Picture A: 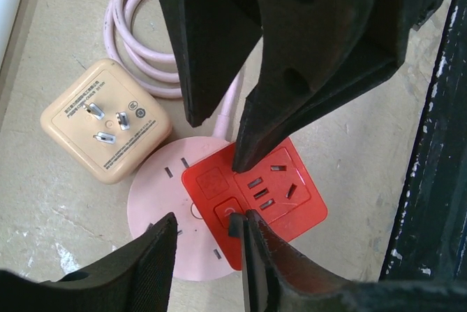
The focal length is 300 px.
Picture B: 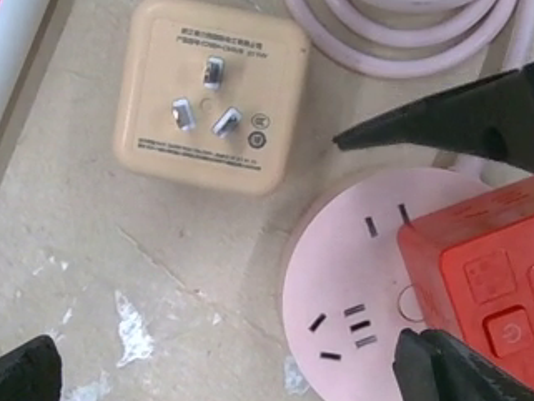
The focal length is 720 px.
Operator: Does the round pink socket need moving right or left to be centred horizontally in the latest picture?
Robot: left
